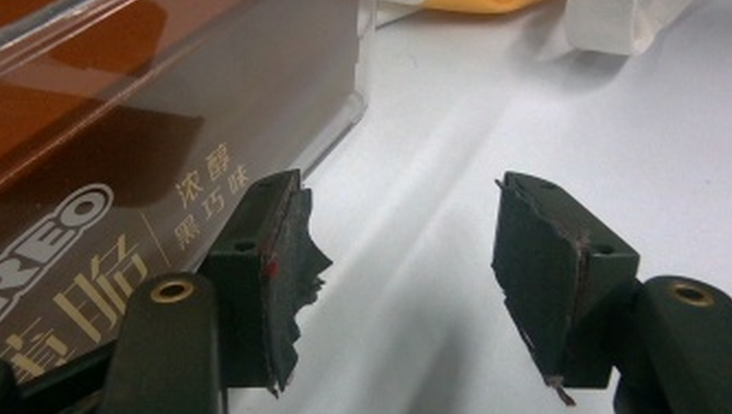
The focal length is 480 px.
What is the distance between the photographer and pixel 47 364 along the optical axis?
0.276 feet

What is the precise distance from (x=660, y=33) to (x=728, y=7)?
0.045 m

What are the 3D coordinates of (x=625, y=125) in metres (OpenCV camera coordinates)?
(0.090, -0.028, 0.166)

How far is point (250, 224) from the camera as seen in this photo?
2.87 inches

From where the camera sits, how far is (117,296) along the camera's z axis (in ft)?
0.305

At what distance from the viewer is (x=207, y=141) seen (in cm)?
9.7

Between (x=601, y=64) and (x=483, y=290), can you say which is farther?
(x=601, y=64)

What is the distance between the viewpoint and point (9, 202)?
6.6 centimetres

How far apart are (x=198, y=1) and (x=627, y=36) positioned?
0.139 metres

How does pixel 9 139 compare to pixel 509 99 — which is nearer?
pixel 9 139

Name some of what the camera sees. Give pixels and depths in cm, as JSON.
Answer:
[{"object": "Oreo box", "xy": [58, 152], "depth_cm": 6.9}]

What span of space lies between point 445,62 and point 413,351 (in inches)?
4.43

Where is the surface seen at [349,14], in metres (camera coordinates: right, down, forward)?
(-0.004, -0.052, 0.126)

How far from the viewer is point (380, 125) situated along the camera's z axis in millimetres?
159

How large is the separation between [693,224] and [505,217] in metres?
0.090

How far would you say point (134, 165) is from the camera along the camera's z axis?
0.083 m

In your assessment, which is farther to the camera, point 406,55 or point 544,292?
point 406,55

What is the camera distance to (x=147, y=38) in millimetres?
74
